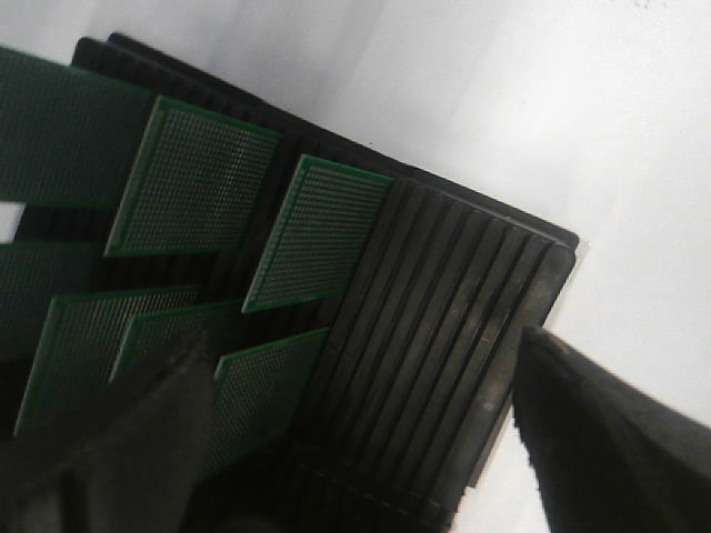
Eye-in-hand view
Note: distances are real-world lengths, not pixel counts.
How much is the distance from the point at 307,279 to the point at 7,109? About 0.13 m, straight-line.
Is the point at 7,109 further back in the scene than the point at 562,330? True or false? false
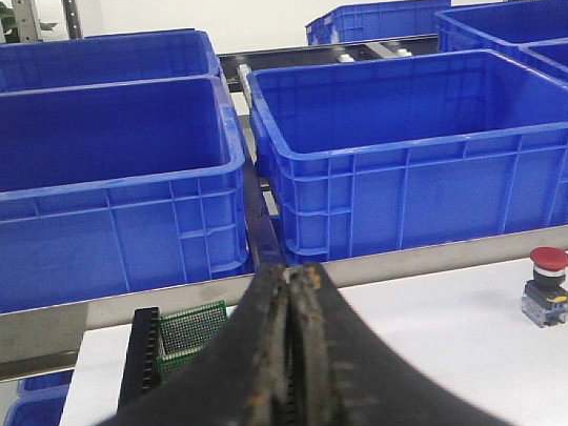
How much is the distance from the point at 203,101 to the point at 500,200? About 0.46 m, straight-line.
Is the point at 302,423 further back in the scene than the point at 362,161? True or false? false
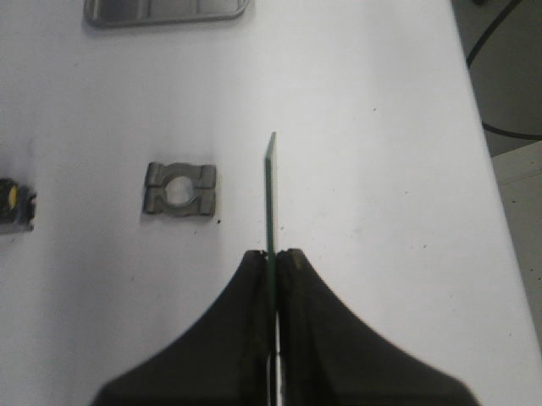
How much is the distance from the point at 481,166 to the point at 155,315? About 0.26 m, straight-line.
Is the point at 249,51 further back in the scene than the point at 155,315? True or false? true
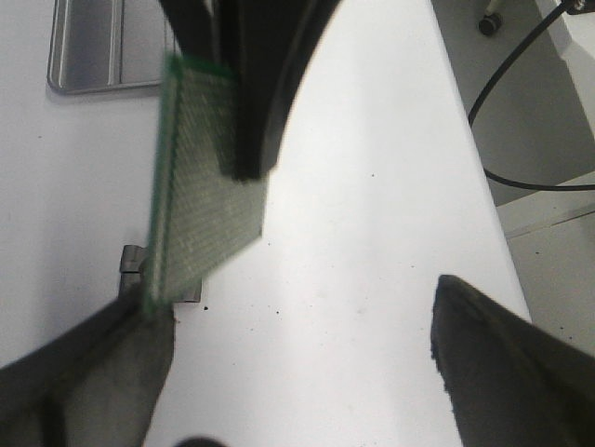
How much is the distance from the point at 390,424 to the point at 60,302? About 0.23 m, straight-line.
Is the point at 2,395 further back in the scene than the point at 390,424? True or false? false
